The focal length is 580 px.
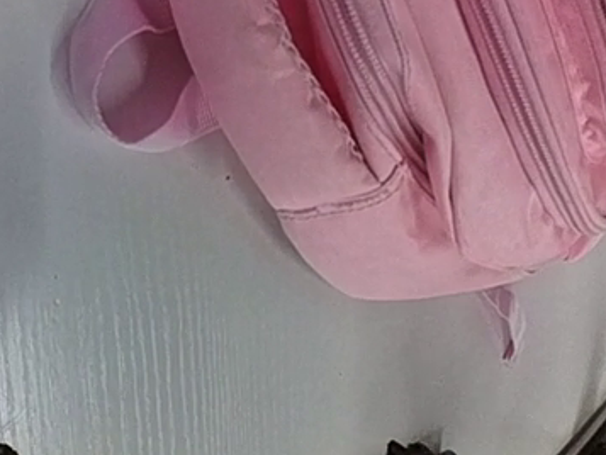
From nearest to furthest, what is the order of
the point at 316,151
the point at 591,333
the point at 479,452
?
the point at 316,151, the point at 479,452, the point at 591,333

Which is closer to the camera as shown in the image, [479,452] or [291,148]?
[291,148]

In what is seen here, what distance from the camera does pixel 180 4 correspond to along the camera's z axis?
15.4cm

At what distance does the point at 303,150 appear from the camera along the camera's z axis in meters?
0.17

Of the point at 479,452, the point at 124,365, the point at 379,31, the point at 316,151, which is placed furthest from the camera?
the point at 479,452

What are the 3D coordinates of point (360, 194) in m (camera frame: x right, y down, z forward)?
(0.018, -0.010, 0.178)

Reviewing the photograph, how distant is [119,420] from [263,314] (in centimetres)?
7.2

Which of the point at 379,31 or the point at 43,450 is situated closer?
the point at 379,31

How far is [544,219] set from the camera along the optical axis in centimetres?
19.7

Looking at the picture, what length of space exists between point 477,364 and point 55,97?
1.039 ft

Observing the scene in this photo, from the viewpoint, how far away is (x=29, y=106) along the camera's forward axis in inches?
6.21

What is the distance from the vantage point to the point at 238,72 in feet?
0.50

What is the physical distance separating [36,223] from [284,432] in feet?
0.48

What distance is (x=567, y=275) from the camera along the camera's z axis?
49.5cm

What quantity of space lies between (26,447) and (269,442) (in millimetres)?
109

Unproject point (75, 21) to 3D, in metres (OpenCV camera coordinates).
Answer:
(-0.071, -0.066, 0.165)

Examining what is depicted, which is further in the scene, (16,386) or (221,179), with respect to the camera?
(221,179)

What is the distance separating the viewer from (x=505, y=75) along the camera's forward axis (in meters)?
0.17

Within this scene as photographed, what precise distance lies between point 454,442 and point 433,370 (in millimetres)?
71

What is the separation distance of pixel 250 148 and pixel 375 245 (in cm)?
6.2

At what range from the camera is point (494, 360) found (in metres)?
0.40

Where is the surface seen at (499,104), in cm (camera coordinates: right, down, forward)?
(6.3, -3.7, 17.3)

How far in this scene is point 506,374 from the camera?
41.3 cm
